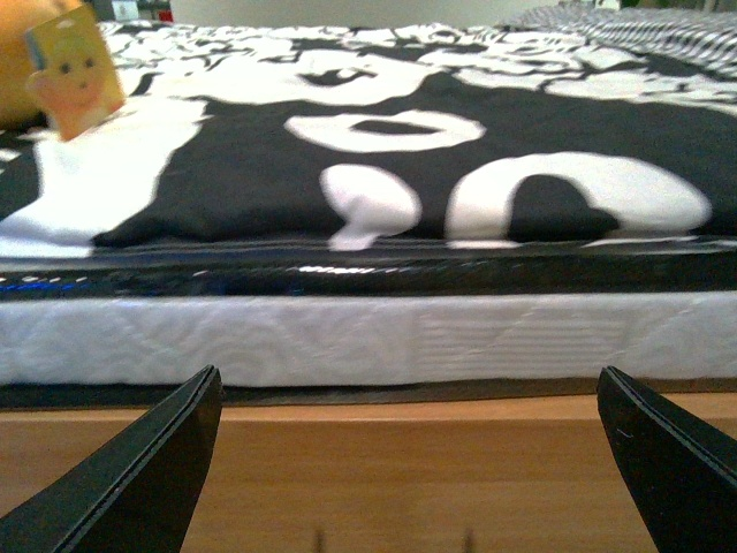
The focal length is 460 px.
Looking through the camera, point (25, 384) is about 8.6 in away.
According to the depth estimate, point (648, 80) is 18.5 in from the camera.
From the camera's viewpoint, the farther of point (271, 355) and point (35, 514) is point (271, 355).
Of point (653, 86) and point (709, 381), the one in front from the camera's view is point (709, 381).
